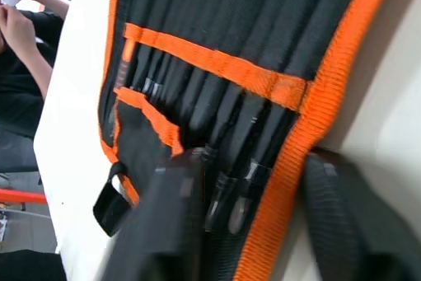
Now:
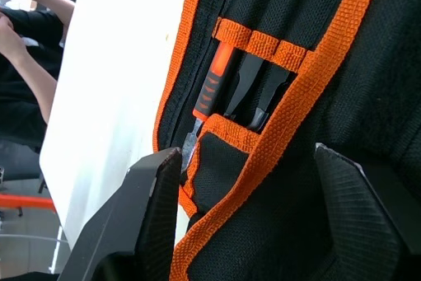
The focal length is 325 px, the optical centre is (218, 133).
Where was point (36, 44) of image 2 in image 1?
[41, 41]
